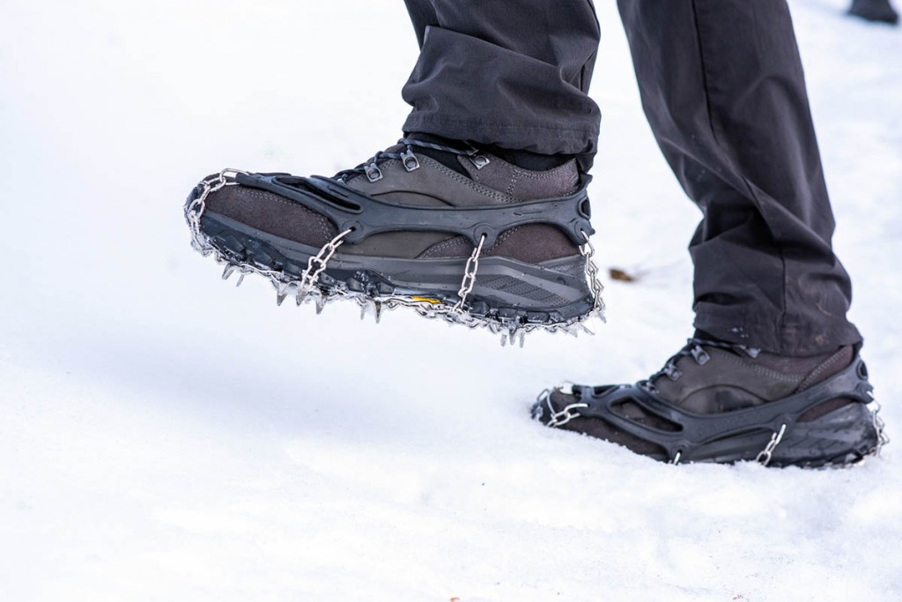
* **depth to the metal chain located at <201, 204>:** 917 millimeters.
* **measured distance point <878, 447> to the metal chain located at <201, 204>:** 600 millimeters.
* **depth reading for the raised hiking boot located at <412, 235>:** 954 millimeters.
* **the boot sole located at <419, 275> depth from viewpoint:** 950 millimeters.
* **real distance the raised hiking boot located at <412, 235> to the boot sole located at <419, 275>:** 30 millimeters.
